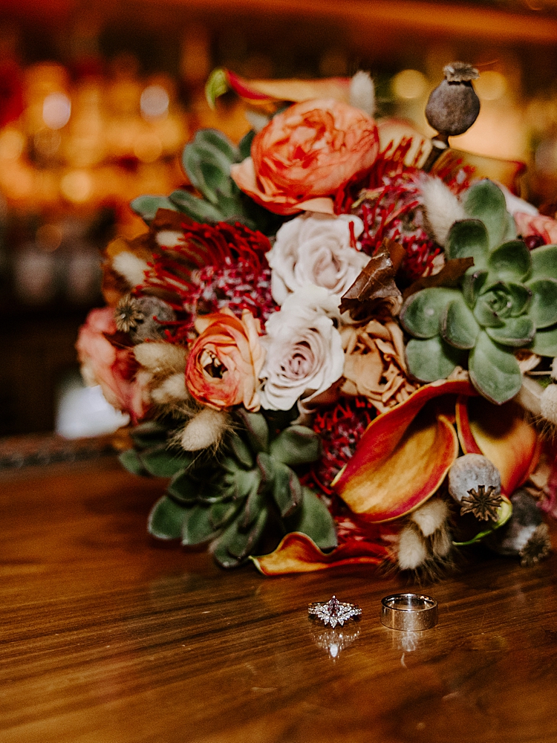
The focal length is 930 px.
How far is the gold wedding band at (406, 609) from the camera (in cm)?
47.9
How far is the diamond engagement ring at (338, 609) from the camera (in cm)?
48.6
